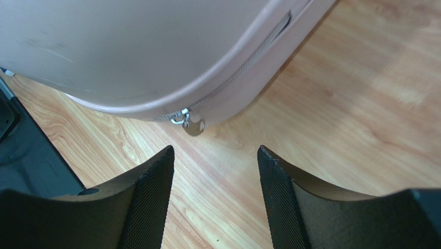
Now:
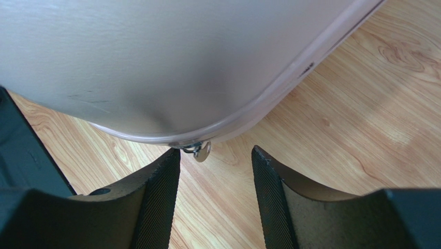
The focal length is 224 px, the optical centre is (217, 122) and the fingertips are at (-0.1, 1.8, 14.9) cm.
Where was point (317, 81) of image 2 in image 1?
[314, 53]
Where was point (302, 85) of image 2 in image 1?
[299, 60]
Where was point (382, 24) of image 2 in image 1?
out of view
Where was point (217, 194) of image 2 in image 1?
[225, 180]
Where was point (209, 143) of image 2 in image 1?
[202, 120]
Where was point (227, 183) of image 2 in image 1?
[234, 168]
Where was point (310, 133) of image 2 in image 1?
[314, 106]
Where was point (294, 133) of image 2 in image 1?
[297, 108]
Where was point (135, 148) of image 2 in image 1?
[142, 144]
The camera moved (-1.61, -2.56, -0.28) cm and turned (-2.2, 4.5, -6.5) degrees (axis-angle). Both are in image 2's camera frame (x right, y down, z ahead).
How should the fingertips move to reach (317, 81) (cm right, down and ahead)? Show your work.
Match in image 1: (314, 53)
Lens distortion: small
With the camera's turn undone = (314, 53) rotated by (2.2, -4.5, 6.5) degrees = (302, 56)
Shift in y = 56 - 81 = -25 px
Pixels from centre = 56 - 122 = -66 px
Depth = (focal length * move down - pixels from centre * move ahead) / shift = (224 * (-2.56) - (-66) * (-0.28)) / (-25) = (-573.44 - 18.48) / (-25) = -591.92 / (-25) = 23.7 cm
Right of the camera = (x - centre x) * depth / focal length = (317 - 217) * 23.7 / 224 = 10.6 cm
Down from the camera = (y - centre y) * depth / focal length = (81 - 122) * 23.7 / 224 = -4.3 cm
Offset = (right, down, depth) - fingertips = (10.6, -4.3, 23.7) - (-0.1, 1.8, 14.9) = (10.7, -6.1, 8.8) cm
Between the fingers? no
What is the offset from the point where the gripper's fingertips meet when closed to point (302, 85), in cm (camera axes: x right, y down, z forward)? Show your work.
Match in image 1: (299, 60)
Lens distortion: small
With the camera's turn undone = (299, 60) rotated by (2.2, -4.5, 6.5) degrees = (287, 61)
Shift in y = 61 - 85 = -24 px
Pixels from centre = 61 - 122 = -61 px
Depth = (focal length * move down - pixels from centre * move ahead) / shift = (224 * (-2.56) - (-61) * (-0.28)) / (-24) = (-573.44 - 17.08) / (-24) = -590.52 / (-24) = 24.6 cm
Right of the camera = (x - centre x) * depth / focal length = (302 - 217) * 24.6 / 224 = 9.3 cm
Down from the camera = (y - centre y) * depth / focal length = (85 - 122) * 24.6 / 224 = -4.1 cm
Offset = (right, down, depth) - fingertips = (9.3, -4.1, 24.6) - (-0.1, 1.8, 14.9) = (9.4, -5.9, 9.7) cm
Between the fingers? no
